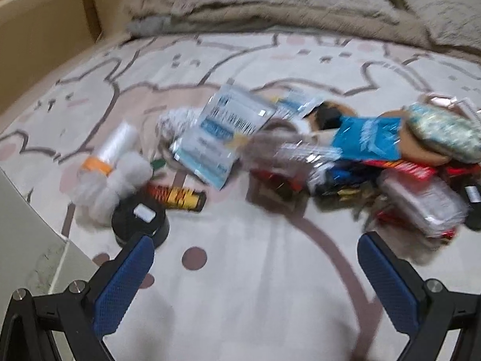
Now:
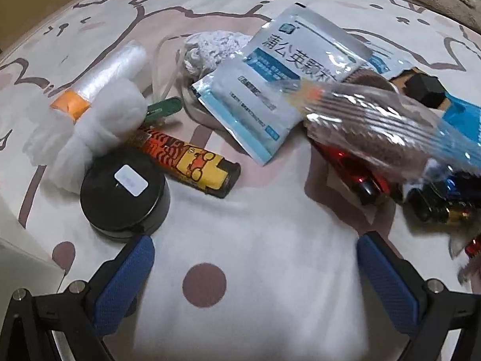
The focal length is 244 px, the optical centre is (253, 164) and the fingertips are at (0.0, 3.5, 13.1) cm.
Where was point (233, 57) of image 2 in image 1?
[192, 125]
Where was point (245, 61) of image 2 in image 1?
[200, 127]
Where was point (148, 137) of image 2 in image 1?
[147, 185]
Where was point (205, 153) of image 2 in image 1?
[183, 189]
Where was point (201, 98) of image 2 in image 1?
[175, 155]
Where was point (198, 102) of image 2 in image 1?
[173, 158]
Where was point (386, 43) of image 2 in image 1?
[306, 87]
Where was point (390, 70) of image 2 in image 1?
[304, 110]
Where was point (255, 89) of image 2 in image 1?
[208, 144]
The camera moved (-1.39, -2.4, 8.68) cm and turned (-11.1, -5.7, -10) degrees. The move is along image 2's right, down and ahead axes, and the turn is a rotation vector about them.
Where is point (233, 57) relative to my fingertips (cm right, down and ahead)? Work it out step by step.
Match in image 1: (192, 125)
Lens distortion: too large to triangulate
Estimated depth ≈ 14.6 cm
Right of the camera ≈ -1.3 cm
Down from the camera ≈ -7.0 cm
From the fingertips = (right, down, depth) - fingertips = (-1.3, -7.0, 14.6) - (0.0, 3.5, 13.1) = (-1.3, -10.5, 1.5) cm
Would closing now pinch that exact spot? no
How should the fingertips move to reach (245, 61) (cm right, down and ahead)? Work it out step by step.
Match in image 1: (200, 127)
Lens distortion: too large to triangulate
Estimated depth ≈ 14.5 cm
Right of the camera ≈ -0.5 cm
Down from the camera ≈ -6.6 cm
From the fingertips = (right, down, depth) - fingertips = (-0.5, -6.6, 14.5) - (0.0, 3.5, 13.1) = (-0.5, -10.1, 1.4) cm
Would closing now pinch that exact spot? no
